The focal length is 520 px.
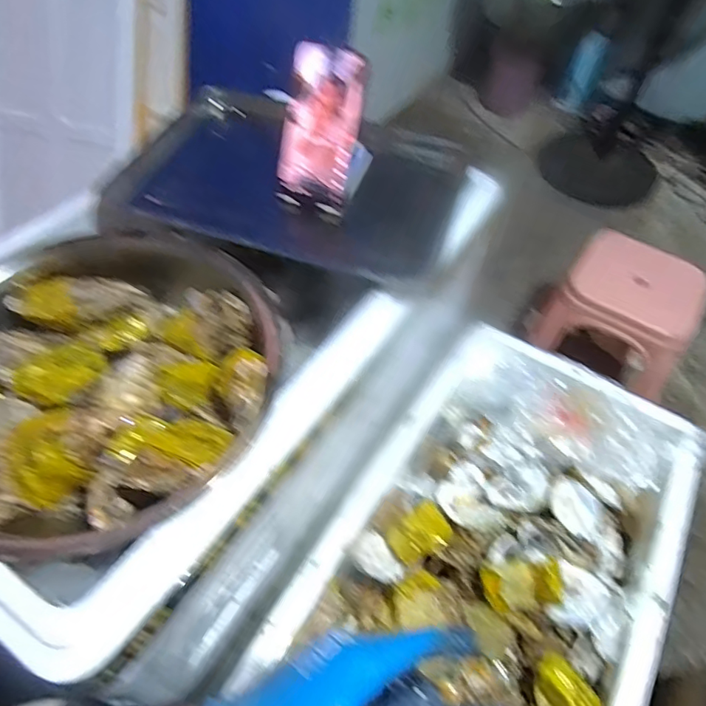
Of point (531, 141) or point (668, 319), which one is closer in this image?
point (668, 319)

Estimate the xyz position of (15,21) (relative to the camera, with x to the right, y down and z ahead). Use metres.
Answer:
(-0.703, -0.692, 1.094)

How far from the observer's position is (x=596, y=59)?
178.7 cm

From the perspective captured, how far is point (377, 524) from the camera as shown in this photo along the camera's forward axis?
0.674m

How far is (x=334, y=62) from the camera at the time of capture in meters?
0.566

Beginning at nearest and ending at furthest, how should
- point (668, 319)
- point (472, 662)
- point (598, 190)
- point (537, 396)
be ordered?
point (472, 662) → point (537, 396) → point (668, 319) → point (598, 190)

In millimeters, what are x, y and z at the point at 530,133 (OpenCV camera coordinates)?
(588, -727, 1737)

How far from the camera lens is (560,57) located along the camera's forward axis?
1.696 m

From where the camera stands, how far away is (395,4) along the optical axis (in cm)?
154.3

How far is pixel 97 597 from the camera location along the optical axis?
1.161 feet

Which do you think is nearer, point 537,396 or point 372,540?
point 372,540

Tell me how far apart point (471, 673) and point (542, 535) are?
180 millimetres

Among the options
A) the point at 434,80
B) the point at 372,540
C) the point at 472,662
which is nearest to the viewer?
the point at 472,662

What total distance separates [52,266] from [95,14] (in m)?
0.821

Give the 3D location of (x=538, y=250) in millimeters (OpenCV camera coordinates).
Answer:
(481, -265, 1359)

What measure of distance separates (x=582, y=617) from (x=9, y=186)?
1.276 metres

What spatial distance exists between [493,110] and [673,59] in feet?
1.820

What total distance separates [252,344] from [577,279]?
0.826 metres

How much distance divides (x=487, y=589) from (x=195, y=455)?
0.396 m

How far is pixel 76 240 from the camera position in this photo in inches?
21.23

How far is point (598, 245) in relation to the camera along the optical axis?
3.520ft

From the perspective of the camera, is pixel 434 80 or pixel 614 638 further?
pixel 434 80

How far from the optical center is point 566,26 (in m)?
1.642
